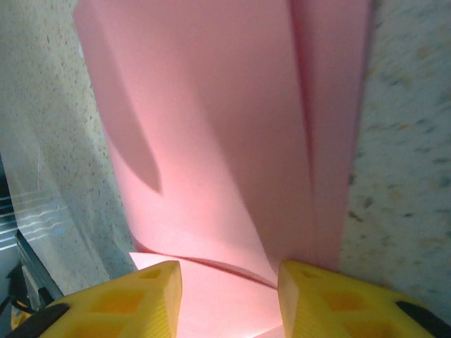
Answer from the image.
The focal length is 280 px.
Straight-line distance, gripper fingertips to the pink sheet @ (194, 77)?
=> 7.1 cm
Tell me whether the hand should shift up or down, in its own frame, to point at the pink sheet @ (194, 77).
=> up
